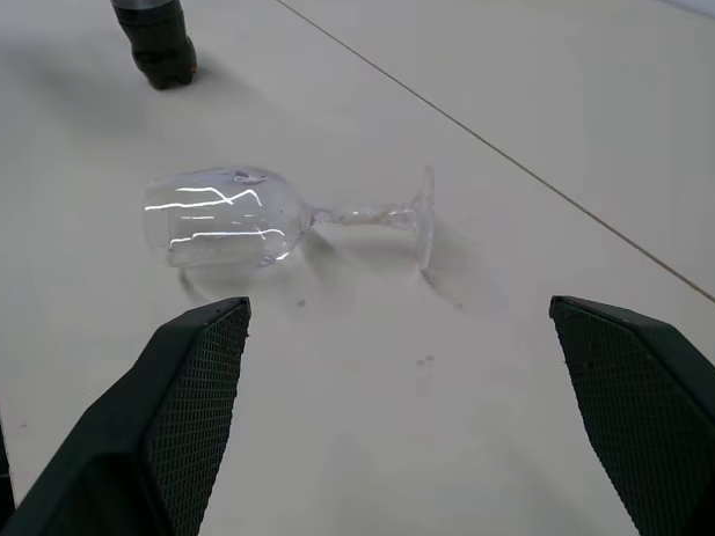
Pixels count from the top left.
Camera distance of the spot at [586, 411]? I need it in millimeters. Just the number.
87
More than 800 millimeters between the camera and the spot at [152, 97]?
No
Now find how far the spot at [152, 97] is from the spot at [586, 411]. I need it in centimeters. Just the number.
47.5
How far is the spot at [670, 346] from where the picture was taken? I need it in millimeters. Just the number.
70
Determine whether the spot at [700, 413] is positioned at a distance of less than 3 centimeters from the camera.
No
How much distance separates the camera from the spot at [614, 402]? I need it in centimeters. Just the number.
7.8
